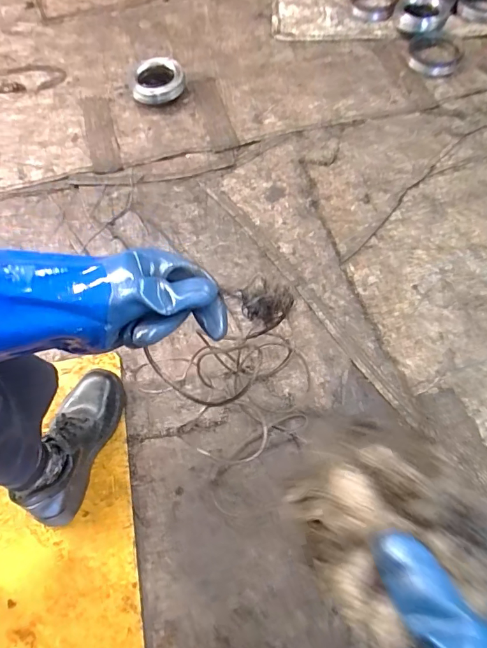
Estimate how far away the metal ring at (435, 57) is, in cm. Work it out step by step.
Opposite edges: (407, 57), (462, 57)
Physical size ≈ 16.0 cm
Apparent size = 462 - 407 = 55 px
Focal length ≈ 420 px
Distance from the camera = focal length · physical size / apparent size = 420 · 16.0 / 55 = 122.2 cm
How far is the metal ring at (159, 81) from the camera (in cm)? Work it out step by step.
Opposite edges: (133, 86), (185, 86)
Physical size ≈ 15.0 cm
Apparent size = 185 - 133 = 52 px
Distance from the camera = focal length · physical size / apparent size = 420 · 15.0 / 52 = 121.2 cm
